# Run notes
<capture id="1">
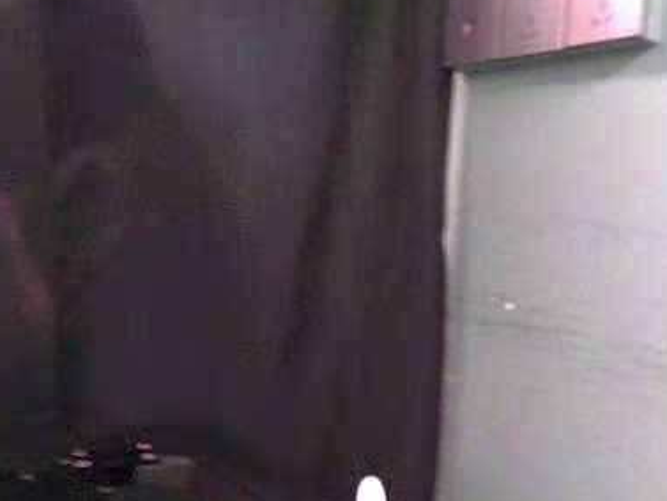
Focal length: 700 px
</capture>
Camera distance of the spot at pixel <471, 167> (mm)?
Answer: 935 mm.
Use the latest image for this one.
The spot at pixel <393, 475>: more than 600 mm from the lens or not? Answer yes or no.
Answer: Yes.
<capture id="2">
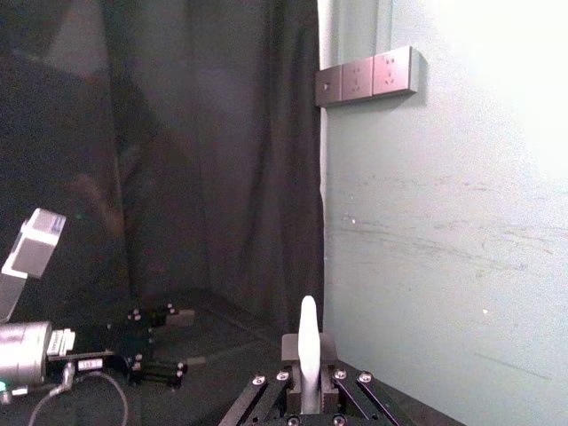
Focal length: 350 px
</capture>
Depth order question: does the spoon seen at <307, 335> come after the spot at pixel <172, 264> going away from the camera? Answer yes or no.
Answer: No.
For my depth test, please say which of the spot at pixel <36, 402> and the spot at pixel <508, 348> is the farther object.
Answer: The spot at pixel <508, 348>.
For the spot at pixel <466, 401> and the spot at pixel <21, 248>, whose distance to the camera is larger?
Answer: The spot at pixel <466, 401>.
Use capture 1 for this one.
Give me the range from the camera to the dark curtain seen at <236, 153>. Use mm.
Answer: 879 mm.
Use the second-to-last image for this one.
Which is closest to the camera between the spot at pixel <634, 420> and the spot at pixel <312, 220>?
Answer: The spot at pixel <634, 420>.
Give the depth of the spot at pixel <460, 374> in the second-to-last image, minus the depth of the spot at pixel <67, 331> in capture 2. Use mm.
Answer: 574 mm.
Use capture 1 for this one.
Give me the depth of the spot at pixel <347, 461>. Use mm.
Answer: 949 mm.
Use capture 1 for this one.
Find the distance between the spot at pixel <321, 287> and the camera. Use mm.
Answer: 926 mm.
